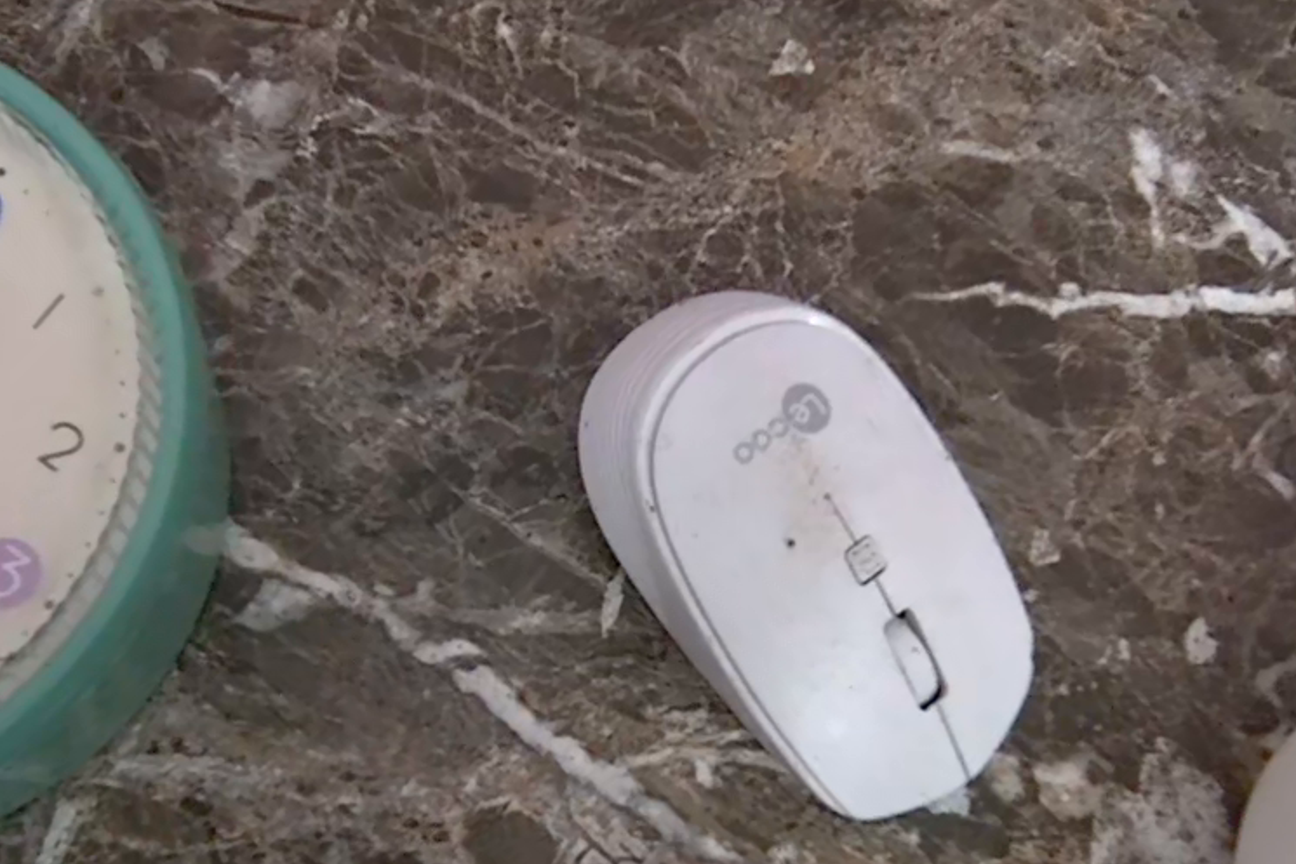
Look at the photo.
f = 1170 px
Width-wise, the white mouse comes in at 6 centimetres.
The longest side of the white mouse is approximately 10 centimetres.
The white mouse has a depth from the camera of 20 centimetres.
